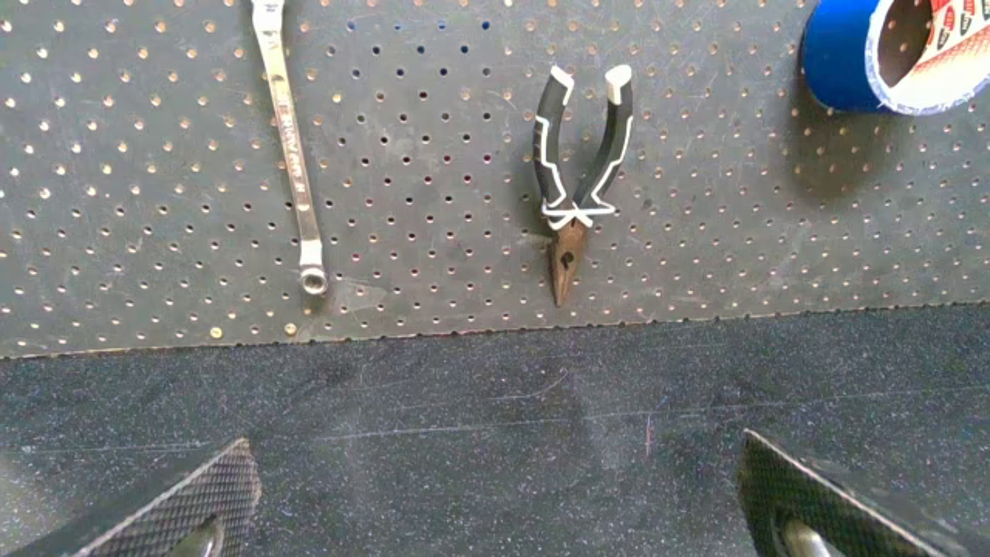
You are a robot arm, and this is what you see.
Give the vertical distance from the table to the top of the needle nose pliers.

Its top is 18.0 centimetres up.

